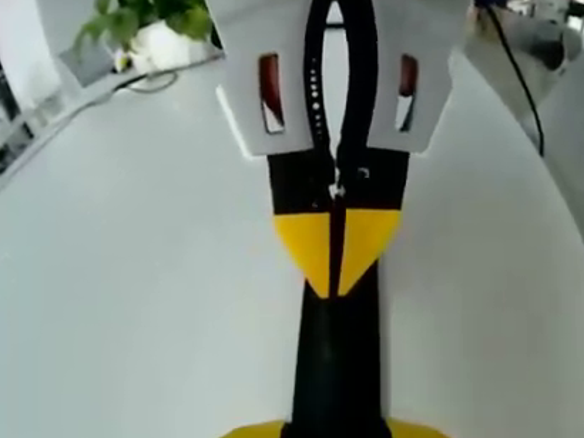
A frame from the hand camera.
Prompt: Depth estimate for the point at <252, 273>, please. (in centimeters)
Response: ~17.8 cm.

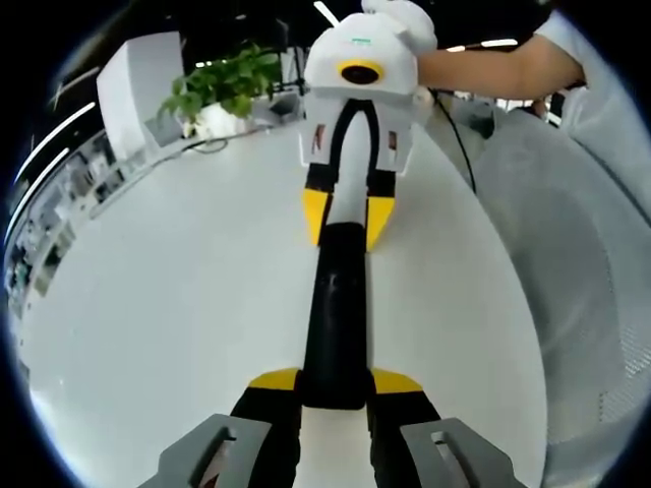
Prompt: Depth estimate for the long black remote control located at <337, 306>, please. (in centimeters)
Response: ~13.7 cm.

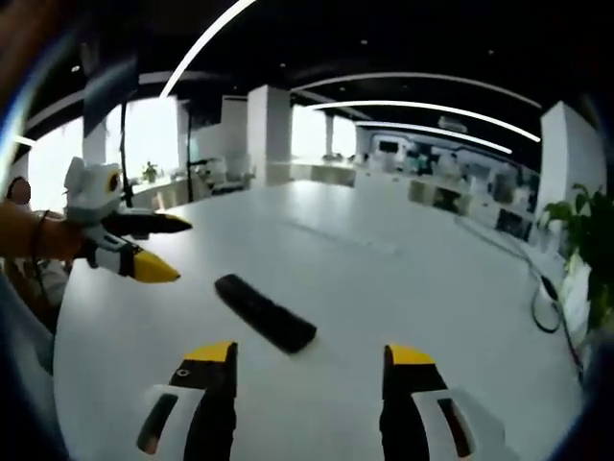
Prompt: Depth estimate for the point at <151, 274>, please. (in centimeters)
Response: ~16.9 cm.

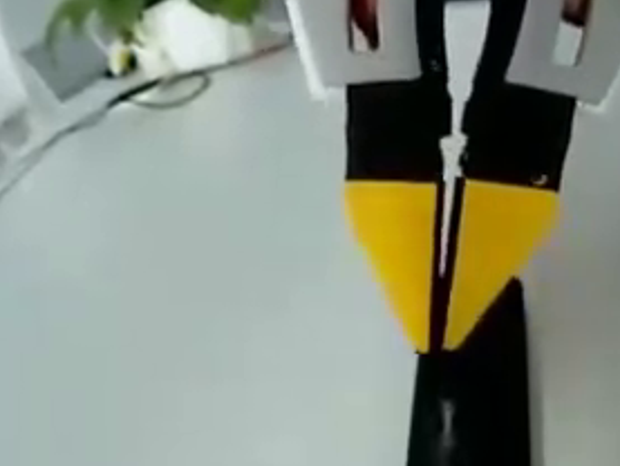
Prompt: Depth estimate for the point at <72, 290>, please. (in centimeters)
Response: ~30.9 cm.

